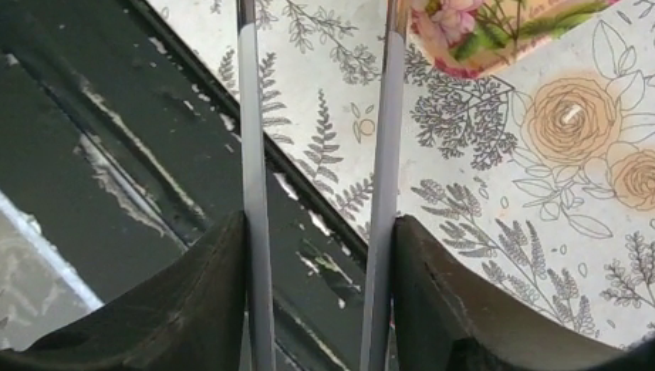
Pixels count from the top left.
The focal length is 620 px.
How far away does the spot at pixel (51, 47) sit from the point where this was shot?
30.2 cm
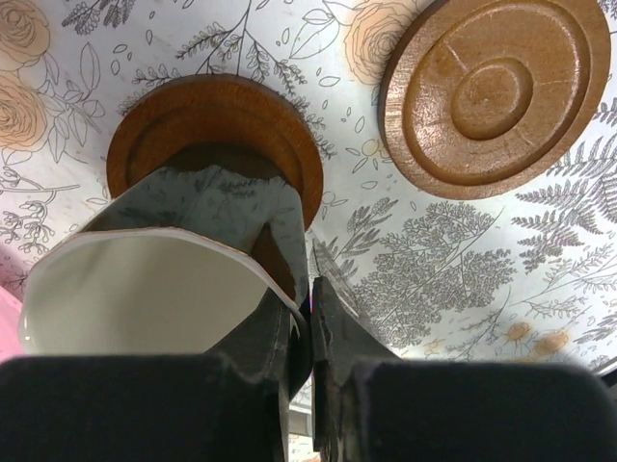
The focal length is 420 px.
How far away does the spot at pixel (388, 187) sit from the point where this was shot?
23.7 cm
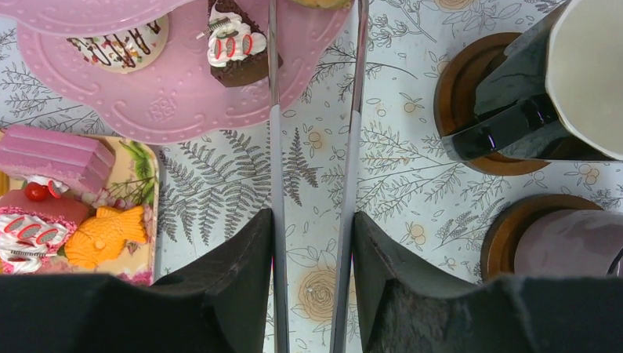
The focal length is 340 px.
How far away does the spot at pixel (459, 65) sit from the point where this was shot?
25.5 cm
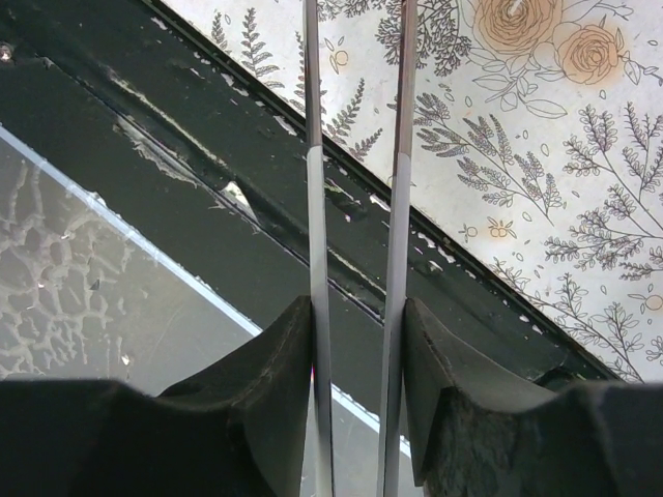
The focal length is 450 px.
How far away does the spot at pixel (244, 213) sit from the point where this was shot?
28.1 cm
